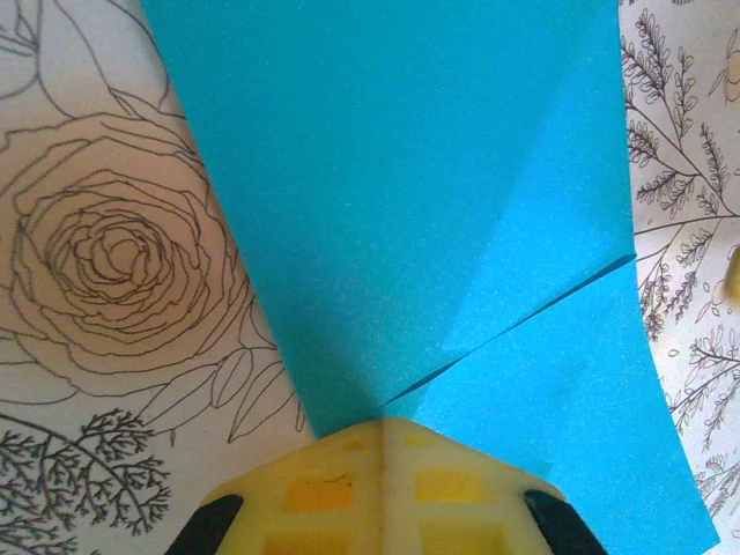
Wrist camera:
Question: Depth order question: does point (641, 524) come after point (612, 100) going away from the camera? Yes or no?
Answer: yes

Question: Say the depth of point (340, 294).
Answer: 83 mm

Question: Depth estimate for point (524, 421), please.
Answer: 114 mm

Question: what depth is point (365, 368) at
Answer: 89 mm

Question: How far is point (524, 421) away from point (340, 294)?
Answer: 64 mm

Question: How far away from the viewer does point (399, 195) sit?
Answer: 84 mm

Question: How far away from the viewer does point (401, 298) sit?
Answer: 89 mm

